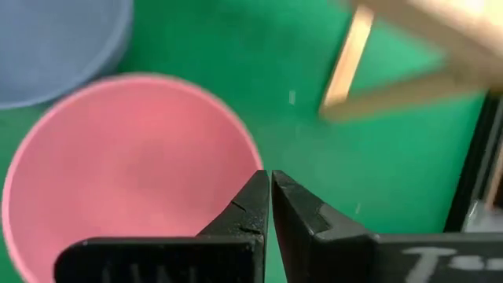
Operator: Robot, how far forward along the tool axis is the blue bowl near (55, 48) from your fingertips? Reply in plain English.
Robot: Measured along the approach axis, the fingertips are short of the blue bowl near (55, 48) by 140 millimetres.
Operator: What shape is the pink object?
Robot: The pink object is round.
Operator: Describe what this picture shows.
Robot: A black gripper is over a green surface with a round pink dish, part of a blue-grey one, and some light wooden pieces at the upper right.
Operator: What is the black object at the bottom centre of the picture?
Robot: The robot's gripper
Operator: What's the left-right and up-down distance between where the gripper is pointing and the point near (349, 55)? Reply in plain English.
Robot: In the wrist camera view, aligning the jaws with the point near (349, 55) takes a move of 87 millimetres to the right and 47 millimetres up.
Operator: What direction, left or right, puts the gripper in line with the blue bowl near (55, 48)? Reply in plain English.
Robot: For alignment with the blue bowl near (55, 48), the direction of travel is left.
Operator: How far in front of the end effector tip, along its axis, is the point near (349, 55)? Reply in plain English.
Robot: Looking down the gripper's axis, the fingertips are behind the point near (349, 55) by 171 millimetres.
